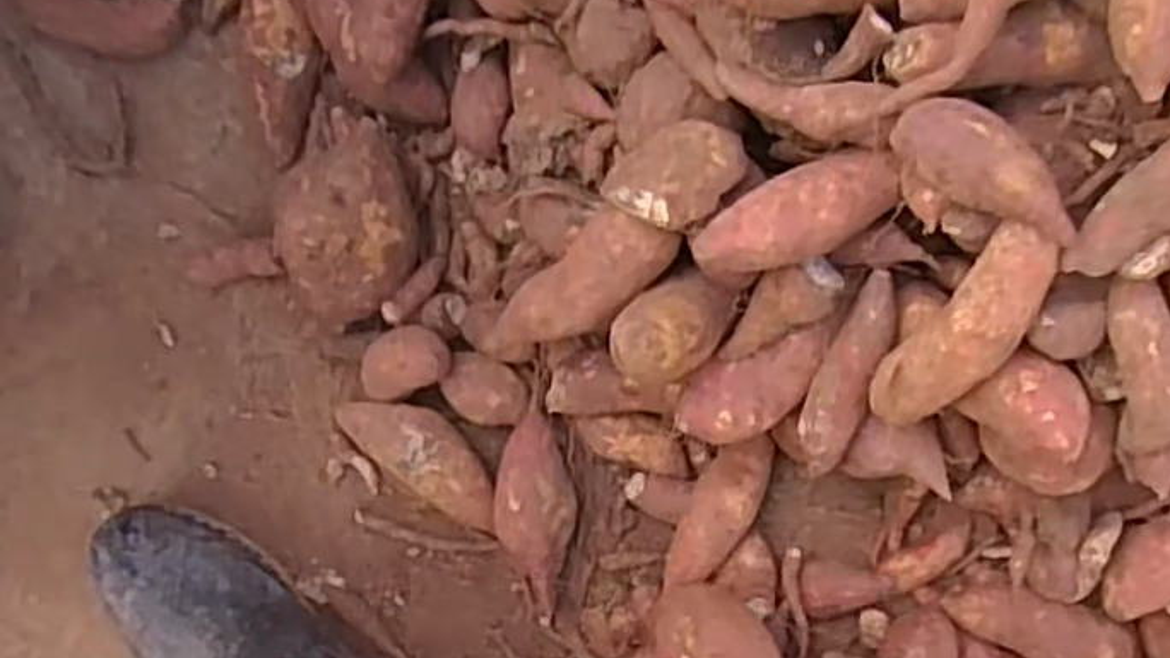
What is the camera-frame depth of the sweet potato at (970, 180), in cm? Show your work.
Edge pixels: (902, 113), (1074, 235)
Real size across the view ≈ 8.9 cm
Size in pixels = √((1074 - 902)² + (235 - 113)²) = 211 px
Focal length ≈ 1110 px
Depth = focal length · real size / size in pixels = 1110 · 8.9 / 211 = 46.8 cm
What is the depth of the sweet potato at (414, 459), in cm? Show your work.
Edge pixels: (346, 402), (493, 534)
Real size across the view ≈ 12.0 cm
Size in pixels = √((493 - 346)² + (534 - 402)²) = 198 px
Depth = focal length · real size / size in pixels = 1110 · 12.0 / 198 = 67.3 cm
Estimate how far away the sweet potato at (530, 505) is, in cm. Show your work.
Edge pixels: (538, 390), (538, 617)
Real size across the view ≈ 13.6 cm
Size in pixels = 617 - 390 = 227 px
Depth = focal length · real size / size in pixels = 1110 · 13.6 / 227 = 66.5 cm
